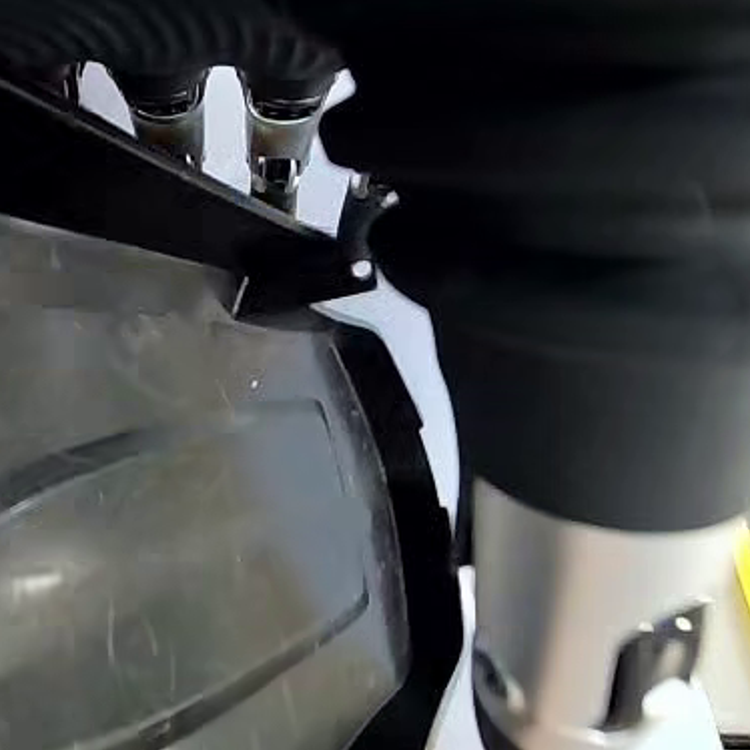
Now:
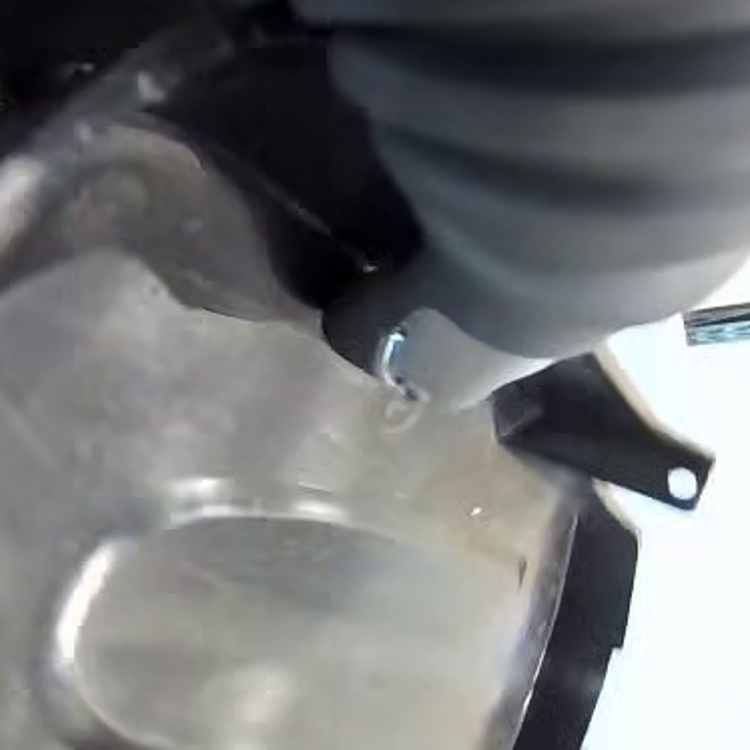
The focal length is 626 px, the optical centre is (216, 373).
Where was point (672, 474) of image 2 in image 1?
moved
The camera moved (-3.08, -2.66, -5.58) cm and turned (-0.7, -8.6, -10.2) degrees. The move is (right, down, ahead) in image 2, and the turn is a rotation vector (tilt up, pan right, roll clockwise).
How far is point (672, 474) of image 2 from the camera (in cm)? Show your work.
Match in image 1: it moved, so can't triangulate
Depth ≈ 14.5 cm
